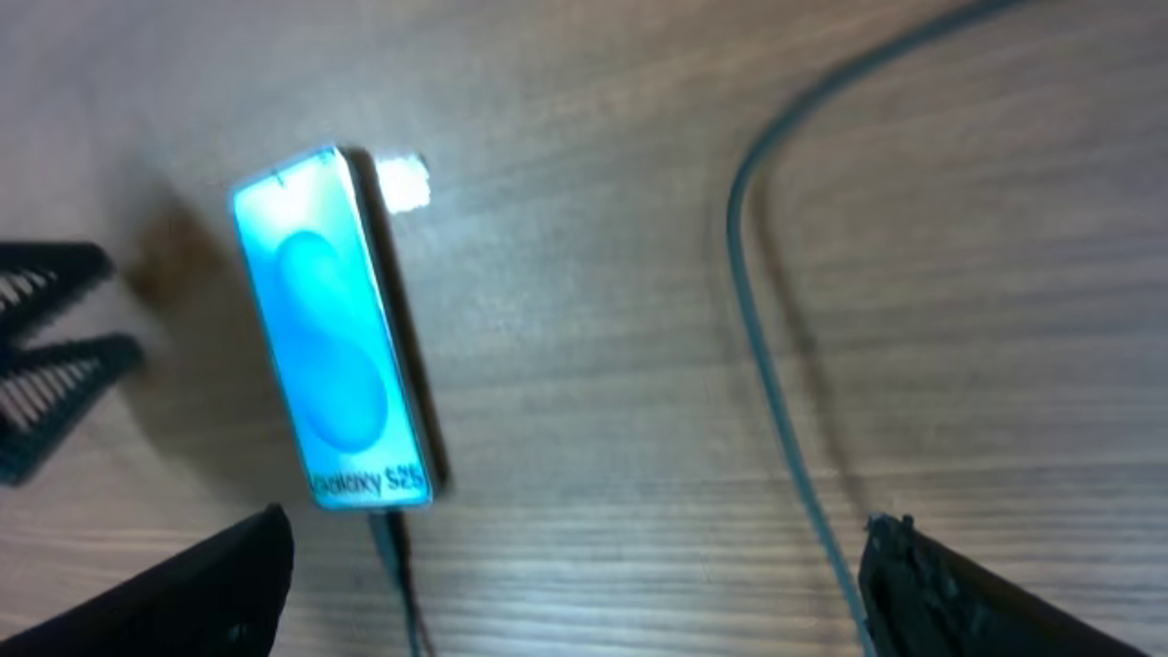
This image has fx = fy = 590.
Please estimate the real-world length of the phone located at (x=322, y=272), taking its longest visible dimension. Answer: 5.8 inches
